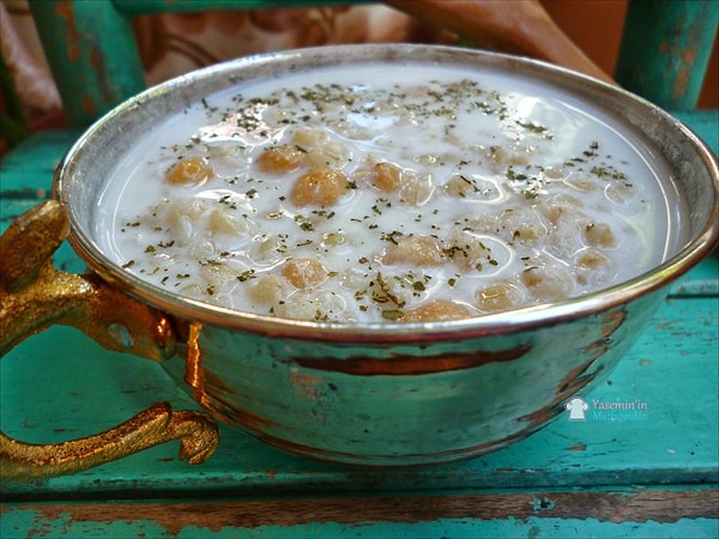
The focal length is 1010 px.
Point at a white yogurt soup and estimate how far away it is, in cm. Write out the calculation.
Location: (385, 199)
Edges: (102, 199), (672, 199)
Size in the image = 672 - 102 = 570 px
True size ≈ 11.7 cm
Depth = focal length · true size / size in the image = 1010 · 11.7 / 570 = 20.7 cm
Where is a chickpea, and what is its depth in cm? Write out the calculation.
Location: (436, 312)
Edges: (399, 319), (469, 308)
Size in the image = √((469 - 399)² + (319 - 308)²) = 71 px
True size ≈ 1.2 cm
Depth = focal length · true size / size in the image = 1010 · 1.2 / 71 = 17.1 cm
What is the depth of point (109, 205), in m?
0.208
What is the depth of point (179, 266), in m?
0.188
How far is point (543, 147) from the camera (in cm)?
22.8
